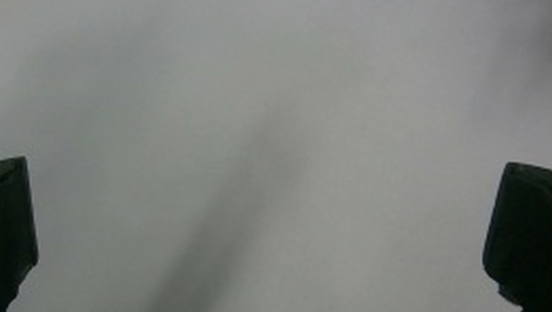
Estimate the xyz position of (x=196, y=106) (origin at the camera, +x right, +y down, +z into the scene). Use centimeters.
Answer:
(-3.7, -2.3, 21.1)

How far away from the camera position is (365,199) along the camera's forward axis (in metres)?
0.216

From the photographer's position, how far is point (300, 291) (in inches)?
7.78

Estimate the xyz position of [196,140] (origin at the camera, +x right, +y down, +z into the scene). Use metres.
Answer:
(-0.036, -0.007, 0.206)

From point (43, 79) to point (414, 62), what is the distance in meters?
0.182

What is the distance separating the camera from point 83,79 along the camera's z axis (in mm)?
202

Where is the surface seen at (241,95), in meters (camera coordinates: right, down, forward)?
(-0.017, -0.028, 0.217)

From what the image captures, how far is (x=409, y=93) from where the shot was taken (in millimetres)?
238

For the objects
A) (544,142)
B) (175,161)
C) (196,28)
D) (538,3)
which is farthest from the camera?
(538,3)

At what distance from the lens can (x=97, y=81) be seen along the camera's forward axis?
0.203 m

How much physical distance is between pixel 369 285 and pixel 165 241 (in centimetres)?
9.1

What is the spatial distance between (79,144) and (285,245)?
101 mm

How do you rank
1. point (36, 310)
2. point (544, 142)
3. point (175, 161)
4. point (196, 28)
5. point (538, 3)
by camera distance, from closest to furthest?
point (36, 310) < point (175, 161) < point (196, 28) < point (544, 142) < point (538, 3)

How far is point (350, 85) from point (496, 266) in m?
0.155

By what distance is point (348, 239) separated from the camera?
0.686 ft

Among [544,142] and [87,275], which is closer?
[87,275]

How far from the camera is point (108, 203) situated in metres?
0.189

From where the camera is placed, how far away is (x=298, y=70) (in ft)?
0.748

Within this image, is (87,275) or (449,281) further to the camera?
(449,281)

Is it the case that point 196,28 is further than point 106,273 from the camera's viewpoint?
Yes

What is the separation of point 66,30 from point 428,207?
0.622ft

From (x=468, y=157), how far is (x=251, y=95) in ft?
0.360

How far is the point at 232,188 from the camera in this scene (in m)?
0.204
